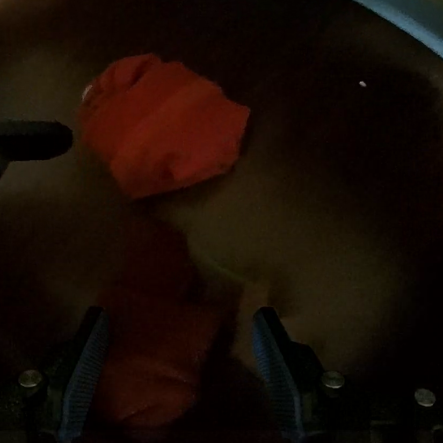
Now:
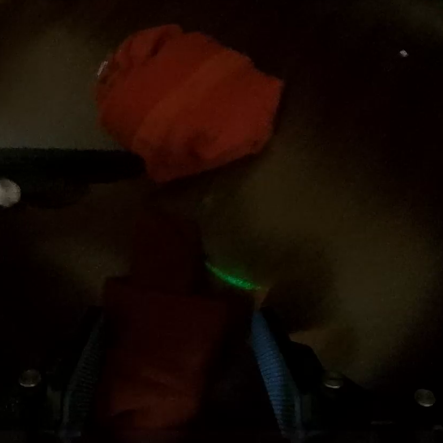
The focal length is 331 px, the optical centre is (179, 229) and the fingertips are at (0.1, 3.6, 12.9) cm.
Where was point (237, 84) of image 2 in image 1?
[208, 110]
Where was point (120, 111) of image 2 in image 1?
[102, 133]
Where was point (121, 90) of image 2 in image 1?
[103, 113]
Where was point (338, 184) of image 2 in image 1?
[300, 202]
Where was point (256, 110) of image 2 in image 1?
[225, 135]
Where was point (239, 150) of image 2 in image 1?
[208, 170]
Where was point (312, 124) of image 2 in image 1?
[277, 148]
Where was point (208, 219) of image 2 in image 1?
[186, 233]
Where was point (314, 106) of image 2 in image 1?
[279, 131]
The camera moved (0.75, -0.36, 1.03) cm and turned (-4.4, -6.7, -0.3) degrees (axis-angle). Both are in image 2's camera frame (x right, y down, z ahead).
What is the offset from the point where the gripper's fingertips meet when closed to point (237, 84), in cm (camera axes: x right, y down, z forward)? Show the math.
In image 1: (208, 110)
Lens distortion: too large to triangulate
Estimated depth: about 11.0 cm
Right of the camera: about 2.1 cm
Down from the camera: about -5.2 cm
Offset = (right, down, depth) - fingertips = (2.1, -5.2, 11.0) - (0.1, 3.6, 12.9) = (2.0, -8.8, -1.9) cm
Between the fingers? no
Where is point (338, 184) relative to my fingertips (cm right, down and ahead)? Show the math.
In image 1: (300, 202)
Lens distortion: too large to triangulate
Estimated depth: about 11.0 cm
Right of the camera: about 5.8 cm
Down from the camera: about -1.6 cm
Offset = (right, down, depth) - fingertips = (5.8, -1.6, 11.0) - (0.1, 3.6, 12.9) = (5.7, -5.2, -1.9) cm
Between the fingers? no
